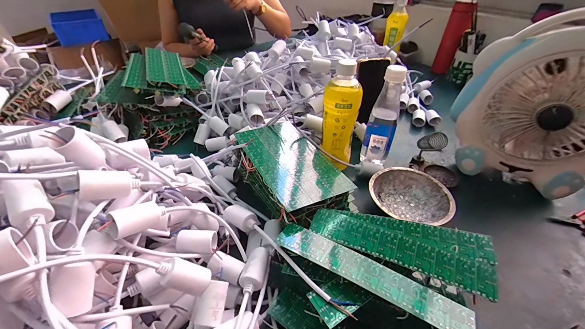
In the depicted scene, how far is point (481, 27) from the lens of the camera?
0.803m

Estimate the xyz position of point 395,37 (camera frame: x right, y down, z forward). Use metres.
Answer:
(0.336, -0.417, 0.835)

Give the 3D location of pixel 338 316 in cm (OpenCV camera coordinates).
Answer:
(4.4, 14.6, 24.5)

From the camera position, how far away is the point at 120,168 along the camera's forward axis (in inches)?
12.45

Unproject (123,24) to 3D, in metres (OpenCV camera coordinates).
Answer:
(-1.339, -1.107, 2.013)

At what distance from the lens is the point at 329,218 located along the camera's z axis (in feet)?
1.075

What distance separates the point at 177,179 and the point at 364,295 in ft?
0.900

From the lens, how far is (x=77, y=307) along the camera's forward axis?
214 mm

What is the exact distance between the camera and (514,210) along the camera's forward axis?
0.445m

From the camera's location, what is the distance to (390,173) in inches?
18.20

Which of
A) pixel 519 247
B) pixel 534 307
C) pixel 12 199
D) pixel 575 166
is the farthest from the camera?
pixel 575 166

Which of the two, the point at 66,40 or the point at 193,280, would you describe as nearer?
the point at 193,280

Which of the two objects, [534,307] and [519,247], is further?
[519,247]

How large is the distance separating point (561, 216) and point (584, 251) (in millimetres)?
64

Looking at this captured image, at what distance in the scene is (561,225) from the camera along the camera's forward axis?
411 millimetres

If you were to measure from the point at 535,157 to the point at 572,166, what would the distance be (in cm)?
5.0

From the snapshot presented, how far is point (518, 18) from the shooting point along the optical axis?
0.621m

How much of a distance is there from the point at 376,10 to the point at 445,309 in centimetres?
91.0

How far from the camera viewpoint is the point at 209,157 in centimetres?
48.1

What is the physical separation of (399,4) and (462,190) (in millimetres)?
656

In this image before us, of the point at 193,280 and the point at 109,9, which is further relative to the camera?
the point at 109,9

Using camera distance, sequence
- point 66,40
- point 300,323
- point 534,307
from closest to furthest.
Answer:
point 300,323, point 534,307, point 66,40

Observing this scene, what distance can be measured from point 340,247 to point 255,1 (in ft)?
2.894
